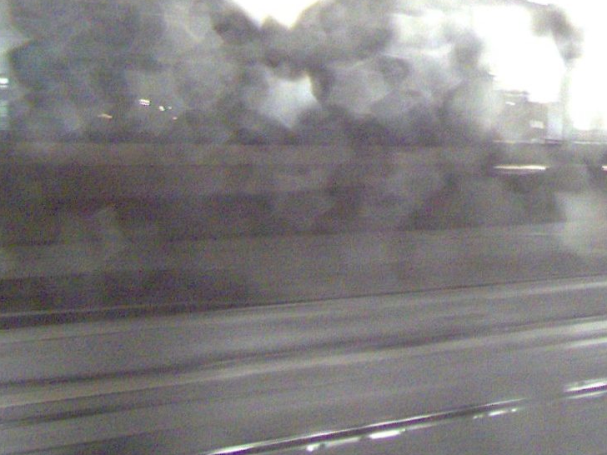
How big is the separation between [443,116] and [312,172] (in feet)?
13.7

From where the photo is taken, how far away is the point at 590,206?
16380 millimetres

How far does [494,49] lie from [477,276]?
14.5m

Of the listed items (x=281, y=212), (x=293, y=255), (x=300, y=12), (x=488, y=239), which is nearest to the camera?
(x=293, y=255)

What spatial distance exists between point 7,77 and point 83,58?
621 centimetres

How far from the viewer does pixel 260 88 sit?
20.3m

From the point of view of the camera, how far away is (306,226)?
1375cm

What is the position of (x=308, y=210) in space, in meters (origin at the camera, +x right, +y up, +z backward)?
(0.12, 0.28, -14.24)

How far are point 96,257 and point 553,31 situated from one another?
20115mm

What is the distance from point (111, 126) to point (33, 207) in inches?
194

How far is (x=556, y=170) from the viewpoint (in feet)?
62.4

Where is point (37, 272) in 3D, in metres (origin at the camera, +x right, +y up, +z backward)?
(-2.56, -0.39, -8.66)

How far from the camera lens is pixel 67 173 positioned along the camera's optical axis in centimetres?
1872

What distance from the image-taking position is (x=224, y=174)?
1996 centimetres

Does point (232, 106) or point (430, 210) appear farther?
point (232, 106)

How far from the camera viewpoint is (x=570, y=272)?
9583 mm

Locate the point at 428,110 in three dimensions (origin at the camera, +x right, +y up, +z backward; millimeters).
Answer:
(3420, 3027, -21913)

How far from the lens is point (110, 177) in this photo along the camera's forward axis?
19.0 meters

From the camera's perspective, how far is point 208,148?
64.7 ft

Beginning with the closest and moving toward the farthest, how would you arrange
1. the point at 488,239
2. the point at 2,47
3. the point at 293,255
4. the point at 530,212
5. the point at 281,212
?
the point at 293,255 → the point at 488,239 → the point at 281,212 → the point at 530,212 → the point at 2,47

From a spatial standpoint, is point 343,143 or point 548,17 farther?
point 548,17

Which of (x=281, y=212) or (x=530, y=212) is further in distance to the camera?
(x=530, y=212)

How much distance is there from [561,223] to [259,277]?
6.83 m
